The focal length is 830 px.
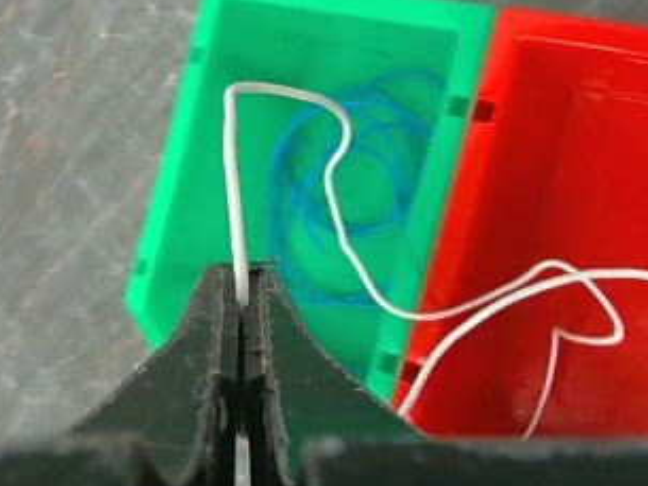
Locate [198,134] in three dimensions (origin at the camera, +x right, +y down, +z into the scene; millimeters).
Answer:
(-51, -44, 332)

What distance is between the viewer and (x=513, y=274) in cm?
32.9

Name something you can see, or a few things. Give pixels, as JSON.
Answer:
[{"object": "blue cable", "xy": [355, 175]}, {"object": "white cable", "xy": [536, 287]}]

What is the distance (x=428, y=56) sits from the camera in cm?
32.8

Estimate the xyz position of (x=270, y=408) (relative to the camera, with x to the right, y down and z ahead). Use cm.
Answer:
(-0.6, 1.7, 8.9)

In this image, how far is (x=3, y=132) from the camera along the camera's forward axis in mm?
490

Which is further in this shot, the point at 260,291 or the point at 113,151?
the point at 113,151

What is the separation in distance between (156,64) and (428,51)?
0.18 metres

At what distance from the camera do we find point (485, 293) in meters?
0.30

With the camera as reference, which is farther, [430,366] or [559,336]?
[559,336]

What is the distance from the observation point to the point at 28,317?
473 millimetres

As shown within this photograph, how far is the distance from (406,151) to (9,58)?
0.27 metres

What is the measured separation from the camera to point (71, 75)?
466 mm

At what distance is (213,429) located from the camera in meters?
0.08

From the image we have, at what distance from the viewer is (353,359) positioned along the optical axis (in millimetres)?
377

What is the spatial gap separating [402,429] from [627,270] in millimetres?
259

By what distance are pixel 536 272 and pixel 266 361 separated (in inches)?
9.78

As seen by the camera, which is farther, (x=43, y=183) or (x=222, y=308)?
(x=43, y=183)
